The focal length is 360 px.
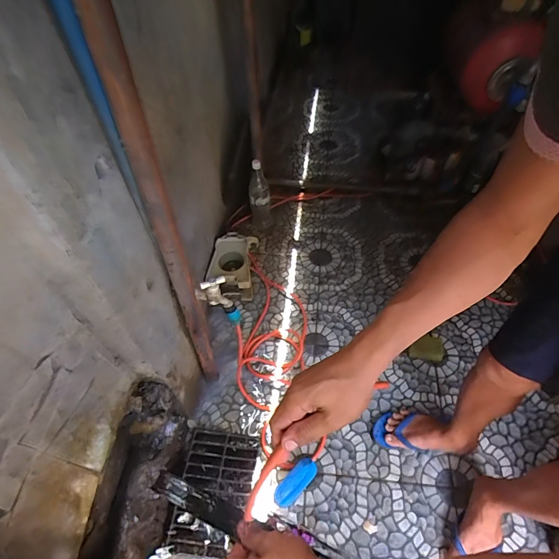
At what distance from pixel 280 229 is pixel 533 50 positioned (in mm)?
1097

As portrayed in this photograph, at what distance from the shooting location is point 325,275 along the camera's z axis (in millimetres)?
1418

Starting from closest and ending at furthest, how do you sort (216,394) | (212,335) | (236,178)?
1. (216,394)
2. (212,335)
3. (236,178)

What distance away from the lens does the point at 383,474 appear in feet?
3.234

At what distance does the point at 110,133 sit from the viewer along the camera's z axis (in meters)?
0.536

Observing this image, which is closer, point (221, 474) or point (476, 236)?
point (476, 236)

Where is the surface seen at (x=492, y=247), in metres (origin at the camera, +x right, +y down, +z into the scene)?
(0.230, -0.035, 0.384)

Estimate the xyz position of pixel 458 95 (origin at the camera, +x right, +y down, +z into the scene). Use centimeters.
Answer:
(76.6, -78.7, 153.1)

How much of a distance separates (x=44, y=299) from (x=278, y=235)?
3.506ft

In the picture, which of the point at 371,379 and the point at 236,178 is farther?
the point at 236,178

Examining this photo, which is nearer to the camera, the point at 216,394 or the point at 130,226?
the point at 130,226

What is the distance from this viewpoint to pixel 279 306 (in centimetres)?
134.7

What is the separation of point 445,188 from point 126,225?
1.422 meters

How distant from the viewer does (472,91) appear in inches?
52.22

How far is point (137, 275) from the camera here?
706 millimetres

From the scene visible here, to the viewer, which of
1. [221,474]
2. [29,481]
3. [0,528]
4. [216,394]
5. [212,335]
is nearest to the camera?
[0,528]

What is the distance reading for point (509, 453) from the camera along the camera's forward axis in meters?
0.998

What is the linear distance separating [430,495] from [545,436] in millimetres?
389

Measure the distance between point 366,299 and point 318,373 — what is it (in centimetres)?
100.1

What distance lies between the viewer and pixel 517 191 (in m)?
0.348

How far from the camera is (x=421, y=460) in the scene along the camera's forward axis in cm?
99.8

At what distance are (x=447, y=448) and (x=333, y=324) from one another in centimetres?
51.0

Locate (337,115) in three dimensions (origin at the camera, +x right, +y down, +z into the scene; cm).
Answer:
(34.5, -96.9, 213.2)
